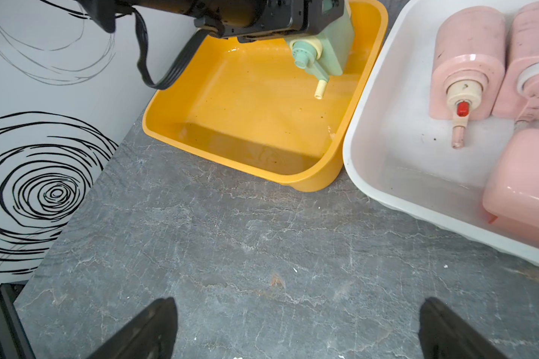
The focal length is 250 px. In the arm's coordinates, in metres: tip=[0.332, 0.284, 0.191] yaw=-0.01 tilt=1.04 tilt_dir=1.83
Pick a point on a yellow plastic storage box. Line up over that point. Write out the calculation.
Yellow plastic storage box: pixel (371, 58)
Going straight down, the gripper lands at: (375, 318)
Offset right in the picture ≈ 0.040 m
Offset up in the picture ≈ 0.226 m
Picture right, in the arm's axes = (cos(yaw), sin(yaw)) = (cos(-0.01), sin(-0.01)) = (1.000, -0.010)
Picture up, in the arm's axes = (-sin(yaw), cos(yaw)) = (0.010, 1.000)
Move = offset right · picture right + offset up · picture up = 0.040 · (1.000, -0.010) + 0.226 · (0.010, 1.000) = (0.042, 0.226) m
New position = tip + move = (0.332, 0.284) + (0.042, 0.226) = (0.374, 0.510) m
Distance to move = √(0.042² + 0.226²) = 0.230 m
Lined up already (within 0.02 m)? 0.230 ≥ 0.02, so no
